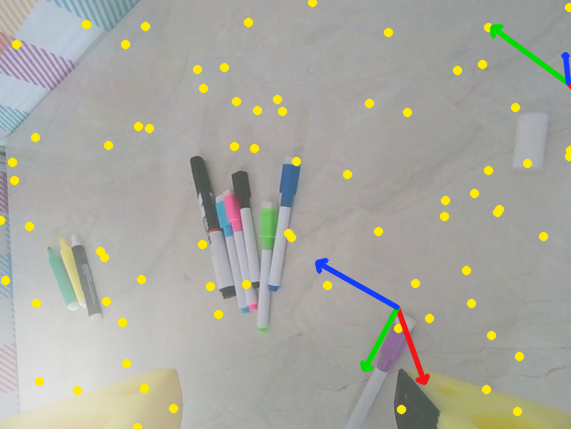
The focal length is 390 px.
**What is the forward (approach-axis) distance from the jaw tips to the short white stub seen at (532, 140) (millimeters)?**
163 millimeters

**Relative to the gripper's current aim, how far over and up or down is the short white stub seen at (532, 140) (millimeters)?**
144 millimeters right, 25 millimeters up

